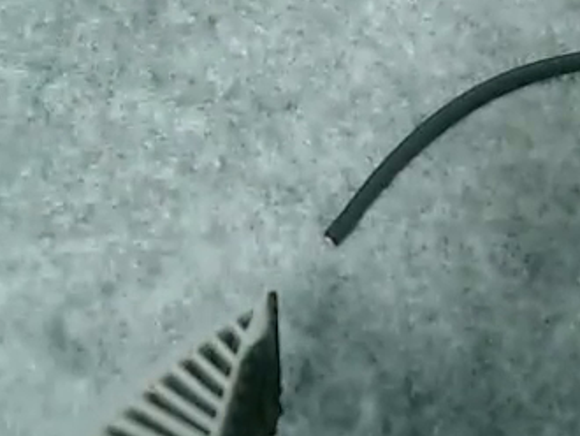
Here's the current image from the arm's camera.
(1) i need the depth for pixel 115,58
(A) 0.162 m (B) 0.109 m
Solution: (A) 0.162 m
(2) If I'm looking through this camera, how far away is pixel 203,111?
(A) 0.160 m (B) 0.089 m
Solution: (A) 0.160 m
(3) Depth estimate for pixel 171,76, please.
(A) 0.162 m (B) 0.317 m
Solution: (A) 0.162 m
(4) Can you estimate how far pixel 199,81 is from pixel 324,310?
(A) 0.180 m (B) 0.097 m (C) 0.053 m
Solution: (C) 0.053 m
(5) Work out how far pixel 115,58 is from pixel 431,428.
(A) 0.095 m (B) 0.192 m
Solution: (A) 0.095 m
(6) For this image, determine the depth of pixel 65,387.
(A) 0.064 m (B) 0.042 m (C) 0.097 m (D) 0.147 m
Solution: (D) 0.147 m
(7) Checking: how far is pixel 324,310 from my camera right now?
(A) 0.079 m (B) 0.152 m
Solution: (B) 0.152 m
